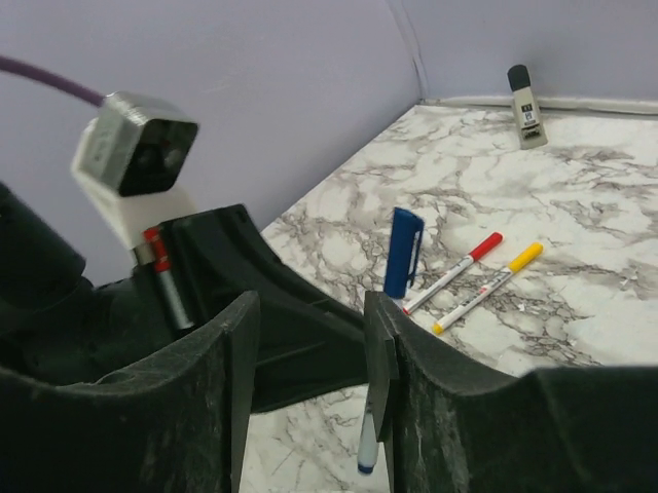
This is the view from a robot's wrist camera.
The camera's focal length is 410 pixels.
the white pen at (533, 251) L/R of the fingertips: right
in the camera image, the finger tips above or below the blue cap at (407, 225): below
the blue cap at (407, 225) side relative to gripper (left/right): right
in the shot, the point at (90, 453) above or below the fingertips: below
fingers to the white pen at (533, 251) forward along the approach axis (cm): 17
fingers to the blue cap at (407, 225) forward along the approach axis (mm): 38
